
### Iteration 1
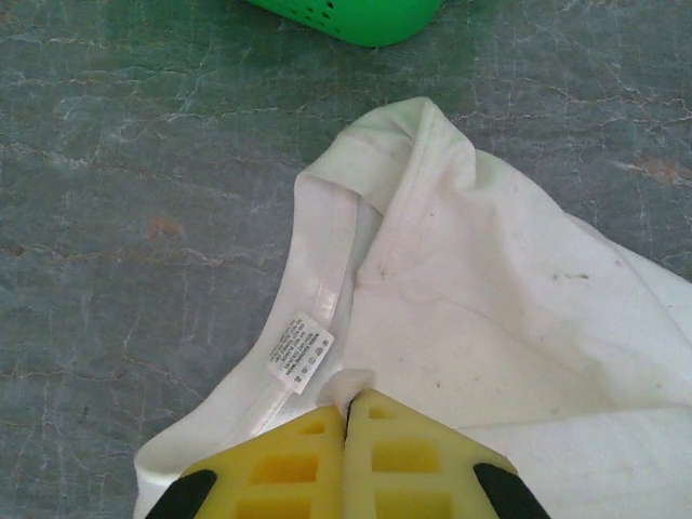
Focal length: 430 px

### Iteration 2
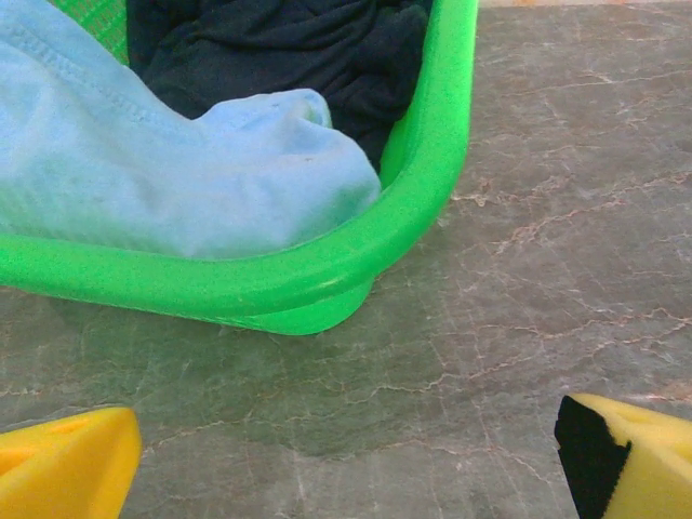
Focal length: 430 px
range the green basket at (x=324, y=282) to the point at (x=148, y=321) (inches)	6
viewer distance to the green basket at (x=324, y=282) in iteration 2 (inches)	4
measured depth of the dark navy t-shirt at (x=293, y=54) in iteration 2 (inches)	11
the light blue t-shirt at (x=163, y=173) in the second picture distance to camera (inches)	7
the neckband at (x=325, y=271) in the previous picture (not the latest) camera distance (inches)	8
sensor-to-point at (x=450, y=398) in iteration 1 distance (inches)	8
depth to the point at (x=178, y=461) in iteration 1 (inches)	7
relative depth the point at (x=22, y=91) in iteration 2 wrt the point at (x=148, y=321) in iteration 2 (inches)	-2
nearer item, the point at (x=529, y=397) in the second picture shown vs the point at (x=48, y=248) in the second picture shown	point at (x=48, y=248) in the second picture shown
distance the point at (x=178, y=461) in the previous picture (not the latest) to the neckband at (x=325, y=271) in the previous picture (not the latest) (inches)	4
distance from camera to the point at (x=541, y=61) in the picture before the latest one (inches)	8
